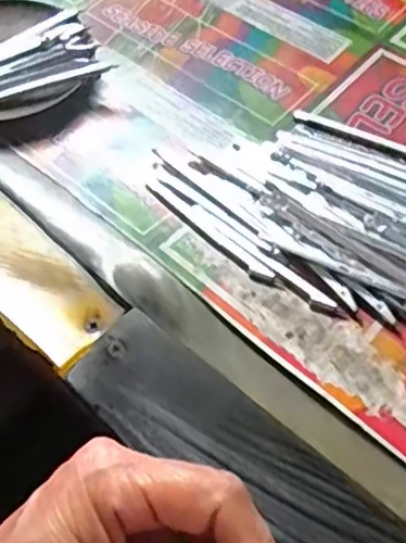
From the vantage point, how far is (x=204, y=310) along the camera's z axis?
333 mm

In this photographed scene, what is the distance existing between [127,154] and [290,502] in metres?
0.20

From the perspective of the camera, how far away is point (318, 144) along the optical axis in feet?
1.27

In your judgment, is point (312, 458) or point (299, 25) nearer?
point (312, 458)

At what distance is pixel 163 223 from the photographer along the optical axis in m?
0.36

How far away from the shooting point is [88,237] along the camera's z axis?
0.35 metres

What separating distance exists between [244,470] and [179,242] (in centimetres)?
12.0

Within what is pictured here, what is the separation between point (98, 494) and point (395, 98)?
0.31m

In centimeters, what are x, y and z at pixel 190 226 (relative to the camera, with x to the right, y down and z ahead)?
(-0.7, -2.5, 35.8)

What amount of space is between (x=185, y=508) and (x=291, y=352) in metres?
0.12

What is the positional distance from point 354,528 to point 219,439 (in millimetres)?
60

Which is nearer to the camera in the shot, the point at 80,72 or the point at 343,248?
the point at 343,248

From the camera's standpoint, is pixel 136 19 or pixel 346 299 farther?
pixel 136 19

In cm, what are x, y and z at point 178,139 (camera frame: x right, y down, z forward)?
(-1.5, -7.9, 39.2)

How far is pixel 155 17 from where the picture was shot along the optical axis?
0.45 metres

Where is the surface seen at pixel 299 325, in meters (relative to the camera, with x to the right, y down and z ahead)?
(0.045, 0.025, 0.332)

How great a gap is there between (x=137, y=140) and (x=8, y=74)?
0.305 ft

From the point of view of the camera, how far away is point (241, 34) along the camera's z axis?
1.460 feet

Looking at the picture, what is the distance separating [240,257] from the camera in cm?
34.8

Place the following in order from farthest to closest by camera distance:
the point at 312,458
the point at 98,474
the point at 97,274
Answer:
the point at 97,274 > the point at 312,458 > the point at 98,474

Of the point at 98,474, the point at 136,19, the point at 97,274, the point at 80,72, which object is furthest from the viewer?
the point at 136,19

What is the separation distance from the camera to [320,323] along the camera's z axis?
0.33 meters

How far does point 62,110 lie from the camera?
0.39 m
